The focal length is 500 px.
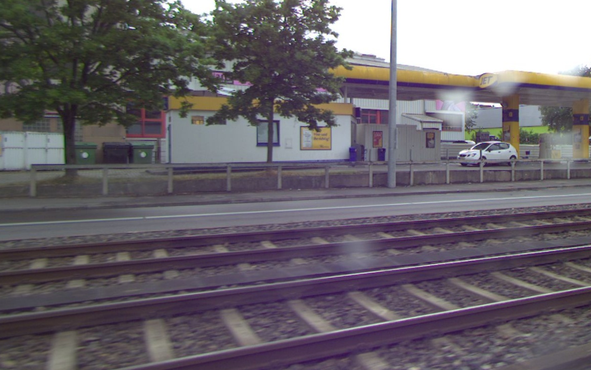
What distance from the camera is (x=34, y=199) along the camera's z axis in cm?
1525

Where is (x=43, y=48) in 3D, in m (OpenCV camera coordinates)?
(-8.10, -4.30, 17.15)

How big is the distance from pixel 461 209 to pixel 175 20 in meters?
13.1

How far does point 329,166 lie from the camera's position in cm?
2377

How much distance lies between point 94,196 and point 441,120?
1847 inches

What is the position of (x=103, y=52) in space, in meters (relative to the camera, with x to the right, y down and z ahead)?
(-5.97, -4.05, 16.39)

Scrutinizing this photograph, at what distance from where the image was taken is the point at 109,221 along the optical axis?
35.8 ft

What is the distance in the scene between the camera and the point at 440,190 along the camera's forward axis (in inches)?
722

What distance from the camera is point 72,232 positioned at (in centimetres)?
857

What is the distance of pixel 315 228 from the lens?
8.87 m

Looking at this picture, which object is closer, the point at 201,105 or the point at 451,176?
the point at 451,176

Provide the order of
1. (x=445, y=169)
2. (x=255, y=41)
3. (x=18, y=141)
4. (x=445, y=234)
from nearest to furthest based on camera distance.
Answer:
(x=445, y=234) → (x=255, y=41) → (x=445, y=169) → (x=18, y=141)

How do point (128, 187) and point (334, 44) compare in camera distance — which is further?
point (334, 44)

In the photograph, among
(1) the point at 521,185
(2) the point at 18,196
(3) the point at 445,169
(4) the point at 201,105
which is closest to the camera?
(2) the point at 18,196

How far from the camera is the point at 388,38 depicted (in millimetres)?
20070

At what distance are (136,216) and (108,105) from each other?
7.95 meters

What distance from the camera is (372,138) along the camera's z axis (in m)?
32.5

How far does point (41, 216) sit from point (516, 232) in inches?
404

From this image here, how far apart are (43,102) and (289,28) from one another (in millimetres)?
8382

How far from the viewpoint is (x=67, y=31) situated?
50.2 ft

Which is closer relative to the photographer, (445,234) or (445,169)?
(445,234)

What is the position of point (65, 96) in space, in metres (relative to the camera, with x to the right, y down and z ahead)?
(-6.78, -2.57, 15.78)

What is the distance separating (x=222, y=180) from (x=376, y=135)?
1627 cm
